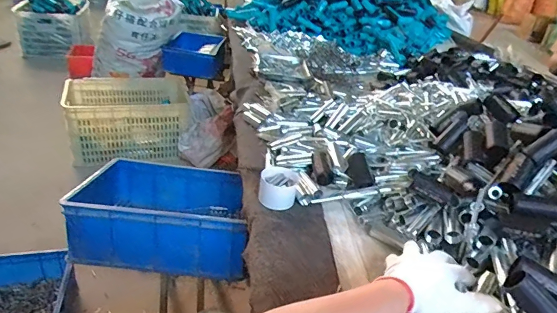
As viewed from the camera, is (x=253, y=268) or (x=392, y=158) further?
(x=392, y=158)

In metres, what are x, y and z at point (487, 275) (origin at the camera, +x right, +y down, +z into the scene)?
(0.286, 0.163, 0.550)

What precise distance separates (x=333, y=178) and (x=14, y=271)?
37.61 inches

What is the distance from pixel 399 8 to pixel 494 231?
1.492m

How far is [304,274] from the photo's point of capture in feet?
1.818

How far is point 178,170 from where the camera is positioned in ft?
3.461

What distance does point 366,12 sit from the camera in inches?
68.39

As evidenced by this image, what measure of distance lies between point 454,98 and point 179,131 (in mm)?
1171

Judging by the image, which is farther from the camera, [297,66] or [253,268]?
[297,66]

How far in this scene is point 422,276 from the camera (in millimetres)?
502

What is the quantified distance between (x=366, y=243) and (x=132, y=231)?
1.587 feet

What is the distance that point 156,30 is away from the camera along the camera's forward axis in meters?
1.947

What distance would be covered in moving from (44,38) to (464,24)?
2.593 m

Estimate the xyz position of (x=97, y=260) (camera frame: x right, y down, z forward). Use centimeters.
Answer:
(-39.1, 22.4, 84.8)

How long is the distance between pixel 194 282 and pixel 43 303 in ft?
1.360

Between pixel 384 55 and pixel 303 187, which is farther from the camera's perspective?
pixel 384 55

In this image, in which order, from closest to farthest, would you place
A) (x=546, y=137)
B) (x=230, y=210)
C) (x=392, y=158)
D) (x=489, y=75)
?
1. (x=546, y=137)
2. (x=392, y=158)
3. (x=230, y=210)
4. (x=489, y=75)

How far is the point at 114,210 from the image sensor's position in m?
0.801

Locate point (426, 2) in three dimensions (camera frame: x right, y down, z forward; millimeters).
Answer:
(746, -778, 2011)

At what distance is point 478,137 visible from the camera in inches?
26.92

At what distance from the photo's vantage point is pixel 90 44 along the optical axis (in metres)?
2.388

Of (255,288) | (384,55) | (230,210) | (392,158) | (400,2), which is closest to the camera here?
(255,288)

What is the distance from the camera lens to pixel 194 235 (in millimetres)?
819
